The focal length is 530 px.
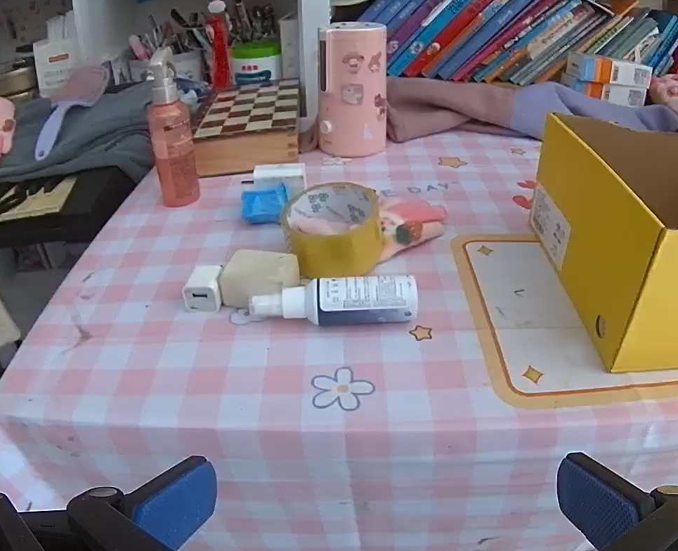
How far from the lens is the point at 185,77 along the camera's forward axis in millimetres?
879

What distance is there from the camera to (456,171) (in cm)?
60.4

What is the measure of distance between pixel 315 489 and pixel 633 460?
21.9cm

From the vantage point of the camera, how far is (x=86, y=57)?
2.608 ft

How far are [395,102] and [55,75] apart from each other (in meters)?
0.640

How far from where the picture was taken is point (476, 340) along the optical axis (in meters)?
0.358

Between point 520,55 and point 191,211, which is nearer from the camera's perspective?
point 191,211

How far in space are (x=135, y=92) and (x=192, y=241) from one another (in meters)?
0.351

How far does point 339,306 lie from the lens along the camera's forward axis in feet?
1.170

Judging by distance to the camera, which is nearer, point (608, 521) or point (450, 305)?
point (608, 521)

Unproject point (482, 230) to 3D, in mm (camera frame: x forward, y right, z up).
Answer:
(484, 135, 44)

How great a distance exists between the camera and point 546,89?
0.705 metres

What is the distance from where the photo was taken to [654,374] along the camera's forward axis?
318 millimetres

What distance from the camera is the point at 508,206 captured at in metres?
0.526

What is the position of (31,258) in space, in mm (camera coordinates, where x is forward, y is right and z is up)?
(1029, -686, 54)

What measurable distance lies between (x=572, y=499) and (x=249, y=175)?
0.546 m

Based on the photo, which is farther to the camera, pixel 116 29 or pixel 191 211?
pixel 116 29

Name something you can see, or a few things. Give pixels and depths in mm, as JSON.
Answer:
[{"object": "pink cylinder", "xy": [353, 87], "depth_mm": 589}, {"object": "white spray bottle", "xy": [346, 301], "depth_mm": 357}, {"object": "pink pump bottle", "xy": [171, 143], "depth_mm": 509}, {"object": "chessboard box", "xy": [247, 126], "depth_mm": 616}, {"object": "beige block", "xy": [261, 277], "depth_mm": 382}, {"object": "yellow tape roll", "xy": [335, 228], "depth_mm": 438}]
